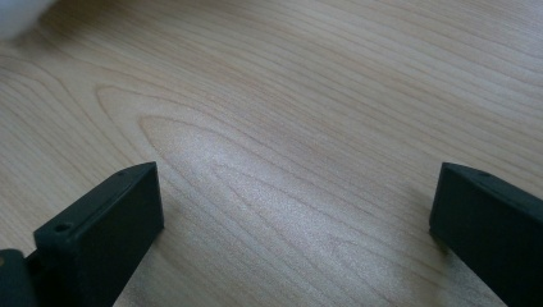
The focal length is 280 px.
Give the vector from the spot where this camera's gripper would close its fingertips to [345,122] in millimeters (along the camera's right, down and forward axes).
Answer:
(22, -19, 2)

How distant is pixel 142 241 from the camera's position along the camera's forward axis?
0.074m

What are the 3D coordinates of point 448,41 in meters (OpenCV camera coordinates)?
(0.087, -0.055, 0.135)

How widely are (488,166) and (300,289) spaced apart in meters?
0.085

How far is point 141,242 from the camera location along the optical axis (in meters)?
0.073

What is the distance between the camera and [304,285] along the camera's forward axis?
0.287ft

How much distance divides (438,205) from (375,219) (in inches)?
0.86

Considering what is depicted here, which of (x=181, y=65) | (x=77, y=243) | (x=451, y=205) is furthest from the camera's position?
(x=181, y=65)

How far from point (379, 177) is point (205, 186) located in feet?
0.212

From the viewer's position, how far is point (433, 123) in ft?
0.373

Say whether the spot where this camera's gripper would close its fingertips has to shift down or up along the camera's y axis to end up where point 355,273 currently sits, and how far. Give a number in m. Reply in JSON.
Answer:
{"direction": "down", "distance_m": 0.032}

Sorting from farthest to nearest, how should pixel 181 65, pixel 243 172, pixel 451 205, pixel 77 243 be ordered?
pixel 181 65, pixel 243 172, pixel 451 205, pixel 77 243

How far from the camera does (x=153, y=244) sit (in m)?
0.093

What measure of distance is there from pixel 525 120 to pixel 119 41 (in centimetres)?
18.6

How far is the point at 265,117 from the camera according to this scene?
0.380ft

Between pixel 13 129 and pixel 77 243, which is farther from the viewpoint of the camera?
pixel 13 129

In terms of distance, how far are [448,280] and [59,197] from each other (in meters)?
0.136

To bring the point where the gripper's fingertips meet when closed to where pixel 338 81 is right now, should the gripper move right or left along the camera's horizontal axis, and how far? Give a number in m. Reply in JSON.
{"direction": "right", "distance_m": 0.021}

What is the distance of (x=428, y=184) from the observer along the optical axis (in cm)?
10.2

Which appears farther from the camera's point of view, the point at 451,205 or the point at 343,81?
the point at 343,81

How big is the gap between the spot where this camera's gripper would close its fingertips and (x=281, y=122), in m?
0.020

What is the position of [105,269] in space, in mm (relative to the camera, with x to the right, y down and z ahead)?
(-36, 25, 60)

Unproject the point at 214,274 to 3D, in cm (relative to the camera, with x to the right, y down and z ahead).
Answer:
(-1.8, 3.9, 8.9)

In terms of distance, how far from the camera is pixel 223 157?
0.353 ft

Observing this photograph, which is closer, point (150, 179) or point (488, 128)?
point (150, 179)

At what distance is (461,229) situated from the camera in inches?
2.86
